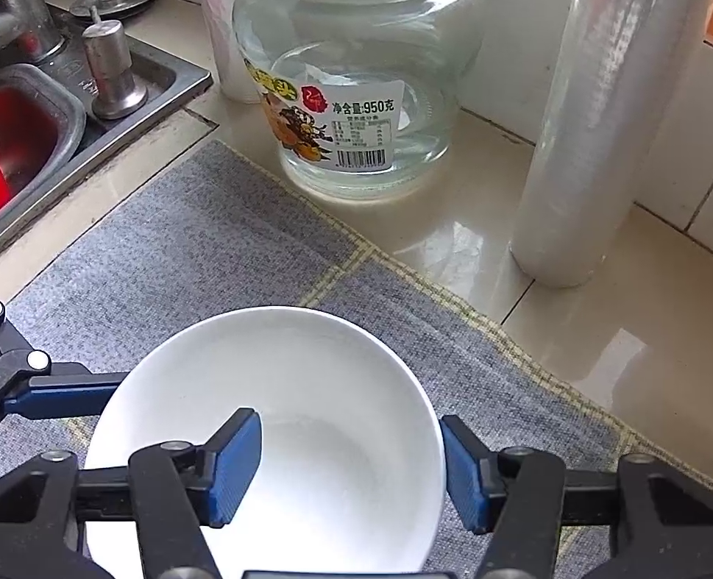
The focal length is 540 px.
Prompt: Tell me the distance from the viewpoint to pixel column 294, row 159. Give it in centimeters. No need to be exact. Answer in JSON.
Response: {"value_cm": 28}

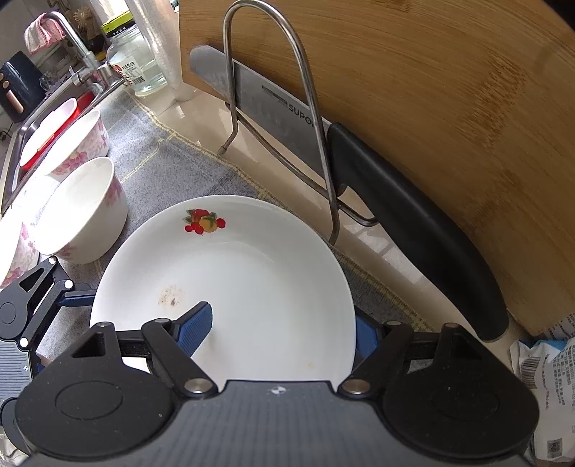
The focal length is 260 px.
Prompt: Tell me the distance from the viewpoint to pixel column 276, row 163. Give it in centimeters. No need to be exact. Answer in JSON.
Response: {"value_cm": 22}

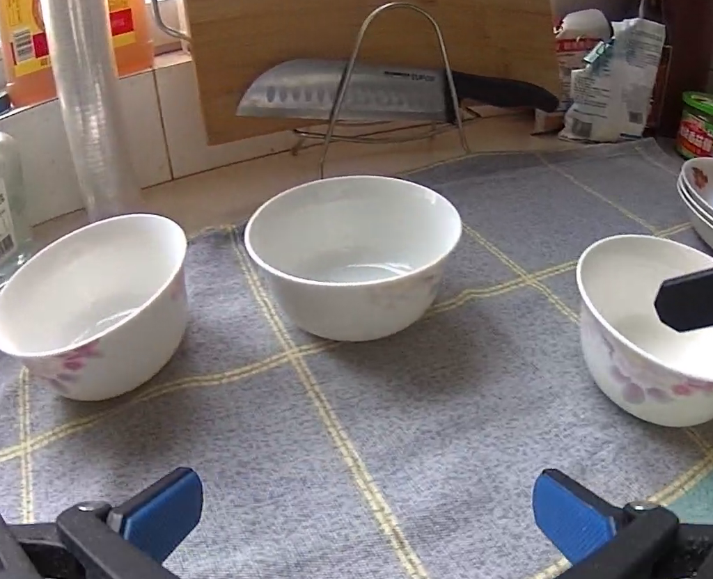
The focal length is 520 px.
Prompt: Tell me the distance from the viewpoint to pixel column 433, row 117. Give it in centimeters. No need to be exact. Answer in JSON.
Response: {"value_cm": 43}

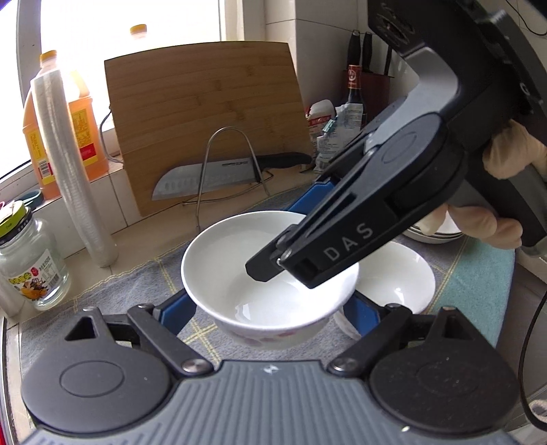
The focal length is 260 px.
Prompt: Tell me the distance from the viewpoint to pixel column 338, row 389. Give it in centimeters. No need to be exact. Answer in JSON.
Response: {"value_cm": 5}

